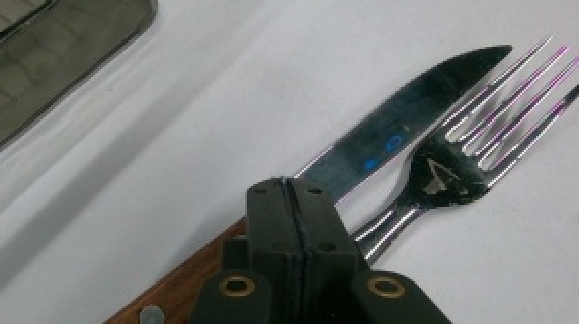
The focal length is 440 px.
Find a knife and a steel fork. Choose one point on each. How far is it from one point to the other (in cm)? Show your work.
Knife: at (383, 132), depth ≈ 13.5 cm
Steel fork: at (466, 138), depth ≈ 13.8 cm
Difference across the image ≈ 2.7 cm
Depth difference = 13.8 - 13.5 = 0.3 cm
Total distance = sqrt(difference across the image^2 + depth difference^2) = sqrt(2.7^2 + 0.3^2) = 2.7 cm
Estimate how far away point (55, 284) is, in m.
0.114
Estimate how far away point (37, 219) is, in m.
0.121
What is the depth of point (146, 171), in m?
0.129
